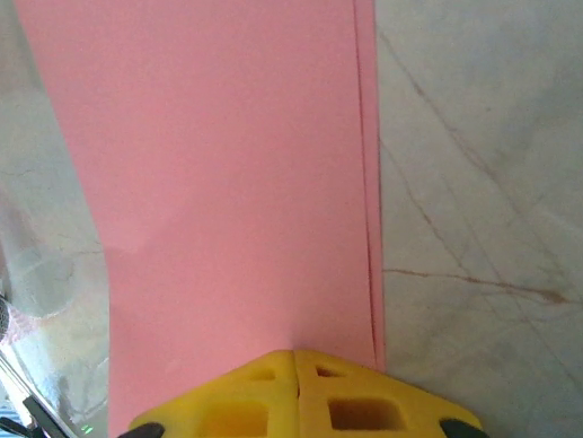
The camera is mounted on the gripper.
(1) Of the two, the table located at <503, 104> and the point at <253, 151>, which is closest to the camera?
Solution: the table located at <503, 104>
(2) As seen in the photo, which lies farther from the camera: the point at <468, 405> or the point at <206, 220>?
Solution: the point at <206, 220>
(3) Distance from the point at <80, 380> to the table located at <503, 104>?
Solution: approx. 26.9 centimetres
(4) Which object, the point at <134, 186> or the point at <370, 385>, has more distance to the camera?
Solution: the point at <134, 186>
(5) Need to know how much deeper the point at <80, 380> is than the point at <99, 271>.
Solution: approx. 10.6 centimetres
(6) How much is the distance from the point at <468, 405> to the point at <99, 271>?
Solution: approx. 11.9 centimetres
(7) Using depth, how far is the point at <370, 385> from the point at <253, 151>?
Solution: approx. 4.3 centimetres
